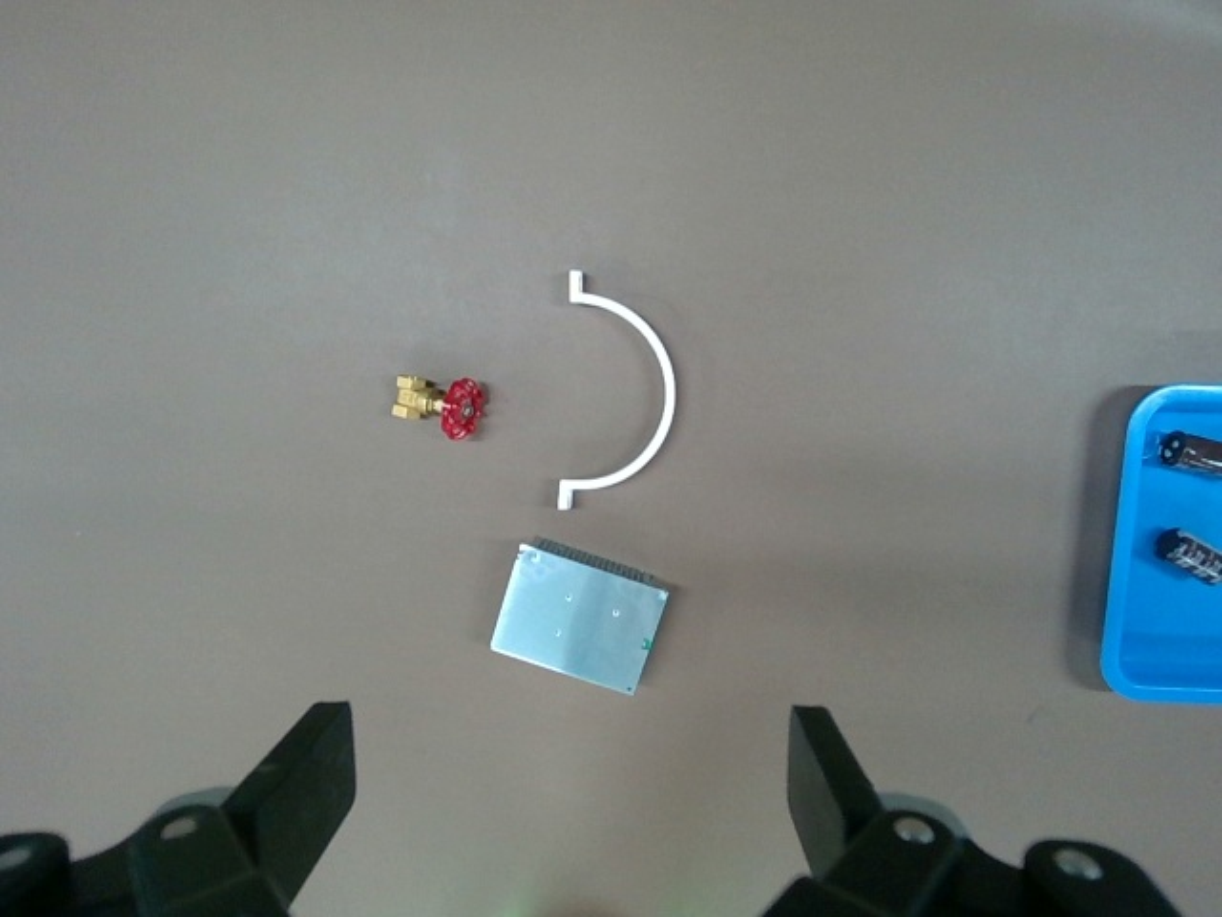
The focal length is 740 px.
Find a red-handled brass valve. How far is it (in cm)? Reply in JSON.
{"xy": [461, 409], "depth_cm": 60.1}
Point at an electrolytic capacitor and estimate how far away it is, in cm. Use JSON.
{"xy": [1177, 545], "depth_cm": 60.2}
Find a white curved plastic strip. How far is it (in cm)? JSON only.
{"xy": [579, 297], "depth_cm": 60.4}
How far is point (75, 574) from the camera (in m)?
0.684
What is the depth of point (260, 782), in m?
0.117
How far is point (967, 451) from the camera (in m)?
0.620
